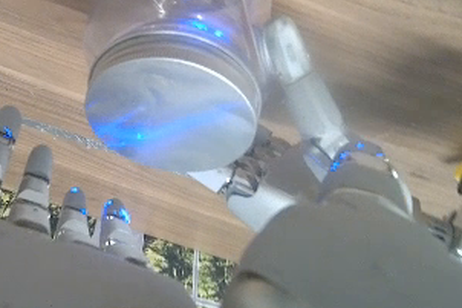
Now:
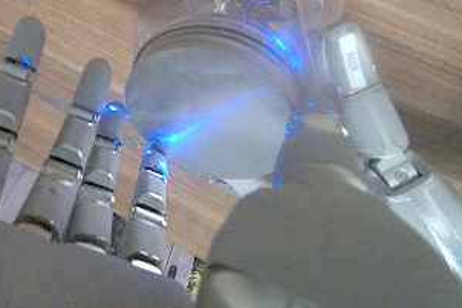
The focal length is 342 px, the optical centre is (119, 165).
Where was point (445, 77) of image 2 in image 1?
[339, 52]
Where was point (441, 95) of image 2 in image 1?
[336, 68]
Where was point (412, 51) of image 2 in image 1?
[312, 32]
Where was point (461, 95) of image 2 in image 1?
[351, 66]
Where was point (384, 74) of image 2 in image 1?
hidden
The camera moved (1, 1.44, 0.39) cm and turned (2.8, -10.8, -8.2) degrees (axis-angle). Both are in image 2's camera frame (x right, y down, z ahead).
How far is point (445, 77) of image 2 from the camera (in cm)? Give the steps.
Match in image 1: (339, 52)
Lens distortion: small, but non-square pixels can throw off triangulation
Estimated depth ≈ 23.4 cm
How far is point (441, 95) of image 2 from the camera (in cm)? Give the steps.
Match in image 1: (336, 68)
Lens distortion: small, but non-square pixels can throw off triangulation
Estimated depth ≈ 24.4 cm
